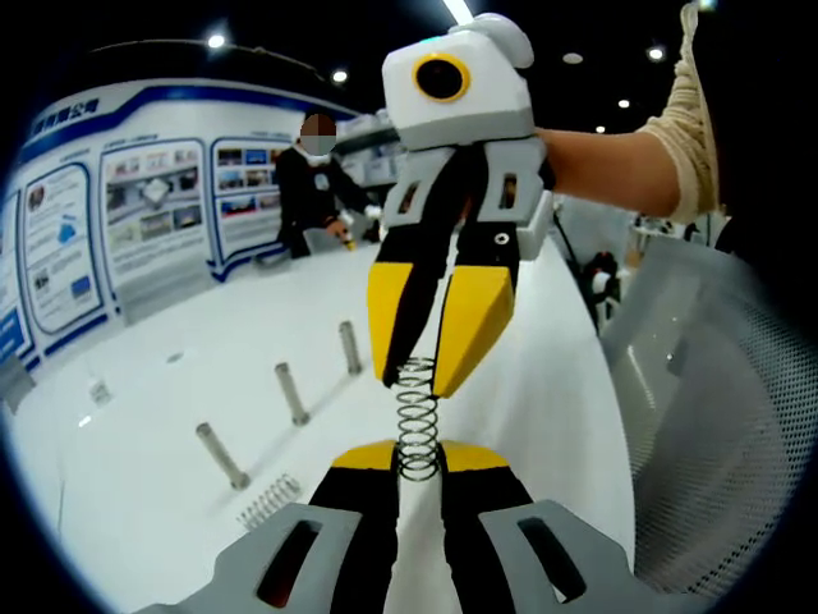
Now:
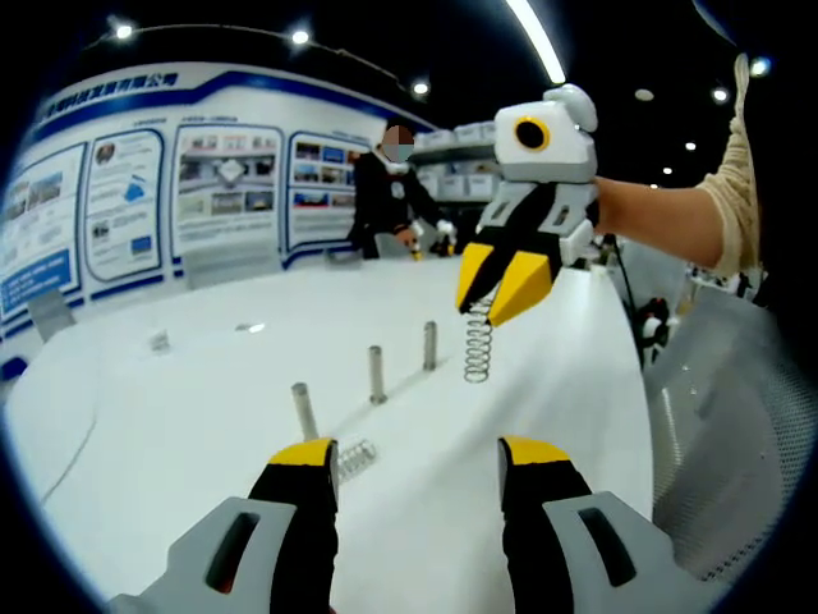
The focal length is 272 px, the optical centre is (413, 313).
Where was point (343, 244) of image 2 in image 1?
[273, 247]
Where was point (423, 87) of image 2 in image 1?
[342, 75]
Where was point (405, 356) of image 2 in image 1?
[327, 363]
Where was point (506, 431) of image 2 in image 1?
[445, 437]
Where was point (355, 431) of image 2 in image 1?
[277, 463]
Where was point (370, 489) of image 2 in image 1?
hidden
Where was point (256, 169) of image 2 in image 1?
[180, 184]
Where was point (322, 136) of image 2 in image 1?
[243, 139]
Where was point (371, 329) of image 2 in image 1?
[292, 337]
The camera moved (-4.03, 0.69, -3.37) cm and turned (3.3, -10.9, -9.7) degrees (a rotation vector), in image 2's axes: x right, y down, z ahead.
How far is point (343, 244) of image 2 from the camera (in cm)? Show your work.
Match in image 1: (273, 247)
Lens distortion: too large to triangulate
Depth ≈ 252.0 cm
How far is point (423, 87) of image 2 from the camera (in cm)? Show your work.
Match in image 1: (342, 75)
Lens distortion: too large to triangulate
Depth ≈ 220.2 cm
